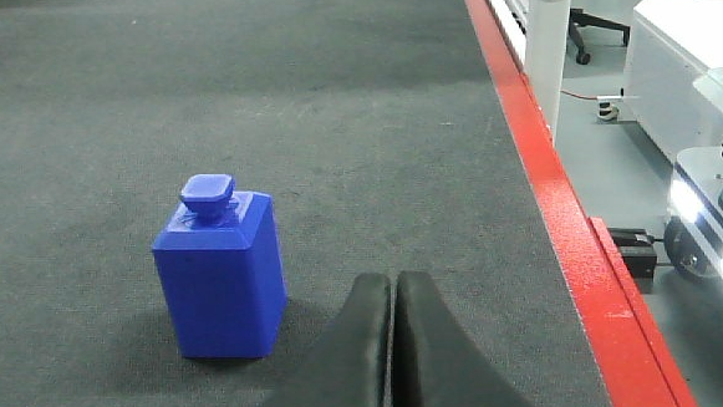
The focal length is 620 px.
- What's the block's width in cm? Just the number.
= 5.9
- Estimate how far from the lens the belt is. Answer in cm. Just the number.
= 72.7
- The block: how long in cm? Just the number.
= 9.1
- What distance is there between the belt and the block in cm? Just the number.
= 48.6
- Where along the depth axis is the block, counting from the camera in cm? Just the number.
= 27.9
